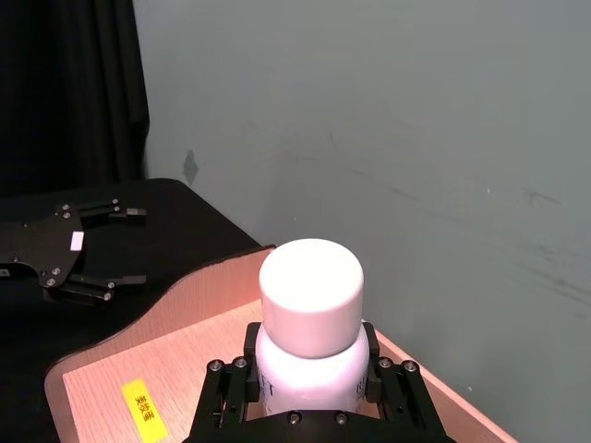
1. Can you estimate how wide the white cap seen at [310, 279] actually is? Give it in cm.
Roughly 3.2 centimeters.
